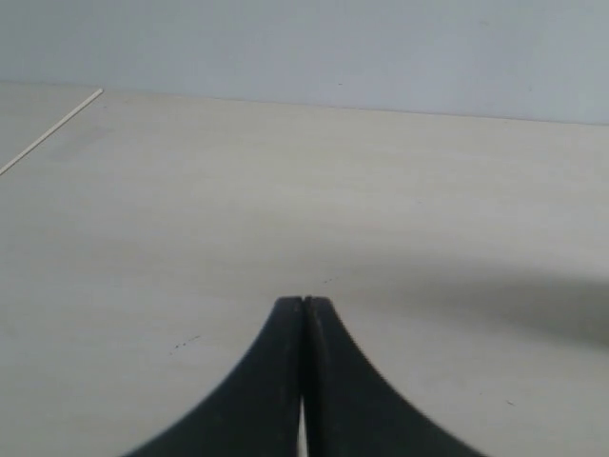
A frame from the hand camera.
In the real scene, the spot at (226, 200) and the spot at (363, 293) are separated by 17.9 cm, point to point.
Relative to the camera, the spot at (291, 281) sits at a depth of 38.1 cm.
The camera is separated from the spot at (533, 419) by 28.7 cm.
The spot at (226, 200) lies at roughly 47.5 cm from the camera.
The spot at (157, 267) lies at roughly 39.2 cm from the camera.
Between the spot at (342, 60) and the spot at (273, 348), the greater distance from the camera belongs to the spot at (342, 60).
Relative to the camera, the spot at (363, 293) sits at a depth of 37.1 cm.
